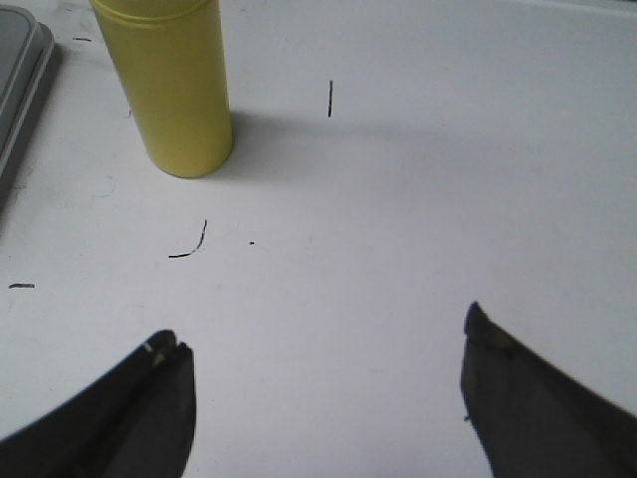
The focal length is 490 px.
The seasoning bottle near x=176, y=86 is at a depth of 0.278 m.
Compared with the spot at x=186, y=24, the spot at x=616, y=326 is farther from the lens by 0.097 m.
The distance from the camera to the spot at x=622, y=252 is 0.369 m.
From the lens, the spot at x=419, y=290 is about 0.341 m away.
